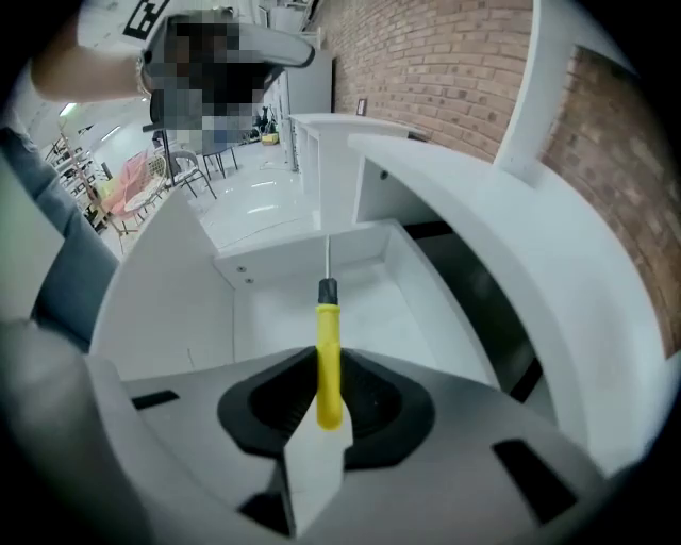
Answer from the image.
Input: So how far away from us is the spot at (363, 220) in this picture (inches)? Just the number.
Output: 10
Input: So how much further back is the spot at (326, 169) than the spot at (302, 315), then (inches)? Just the number.
Output: 18
Input: Estimate how far the spot at (284, 225) lies from the spot at (326, 169) in the physical scene. Use inches. Just the number.
Output: 26
Input: What's the distance to the spot at (284, 225) from the camera position (inches)? Just the number.
Output: 48
